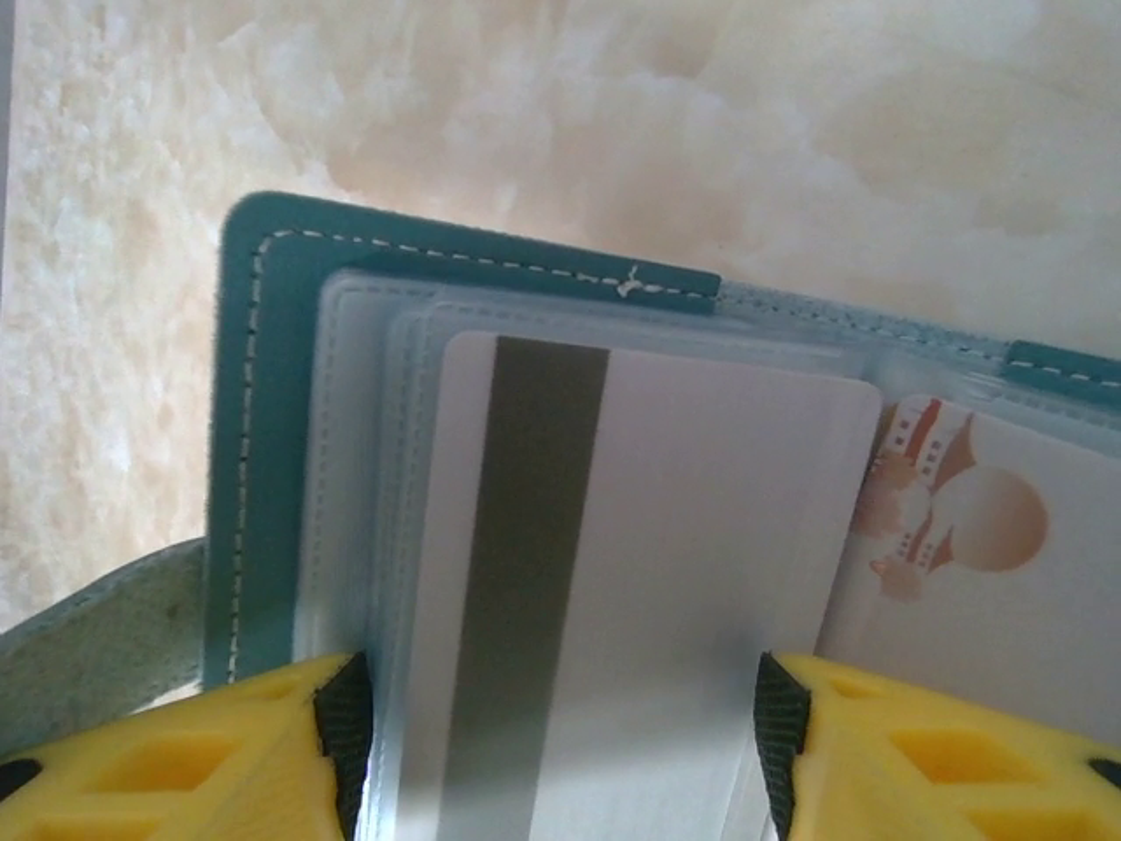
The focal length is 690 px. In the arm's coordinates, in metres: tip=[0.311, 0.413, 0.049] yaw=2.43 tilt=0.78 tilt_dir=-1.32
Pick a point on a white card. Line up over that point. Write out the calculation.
White card: pixel (701, 580)
Going straight down, the gripper lands at: (565, 688)
Offset right in the picture: about 0.016 m
Offset up in the picture: about 0.015 m
Picture right, in the arm's axes = (cos(yaw), sin(yaw)) = (cos(2.43), sin(2.43)) = (-0.757, 0.653)
Picture up, in the arm's axes = (-sin(yaw), cos(yaw)) = (-0.653, -0.757)
Move = offset right * picture right + offset up * picture up = 0.016 * (-0.757, 0.653) + 0.015 * (-0.653, -0.757) = (-0.022, -0.001) m
Goal = tip + move = (0.311, 0.413) + (-0.022, -0.001) = (0.289, 0.412) m
Distance to move = sqrt((-0.022)^2 + (-0.001)^2) = 0.022 m
Already lined up (within 0.02 m)? 0.022 >= 0.02, so no
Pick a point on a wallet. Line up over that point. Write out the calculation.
Wallet: pixel (247, 440)
Going straight down, the gripper lands at: (565, 688)
Offset right in the picture: about -0.017 m
Offset up in the picture: about 0.035 m
Picture right, in the arm's axes = (cos(yaw), sin(yaw)) = (cos(2.43), sin(2.43)) = (-0.757, 0.653)
Picture up, in the arm's axes = (-sin(yaw), cos(yaw)) = (-0.653, -0.757)
Move = offset right * picture right + offset up * picture up = -0.017 * (-0.757, 0.653) + 0.035 * (-0.653, -0.757) = (-0.010, -0.038) m
Goal = tip + move = (0.311, 0.413) + (-0.010, -0.038) = (0.301, 0.375) m
Distance to move = sqrt((-0.010)^2 + (-0.038)^2) = 0.039 m
Already lined up (within 0.02 m)? 0.039 >= 0.02, so no
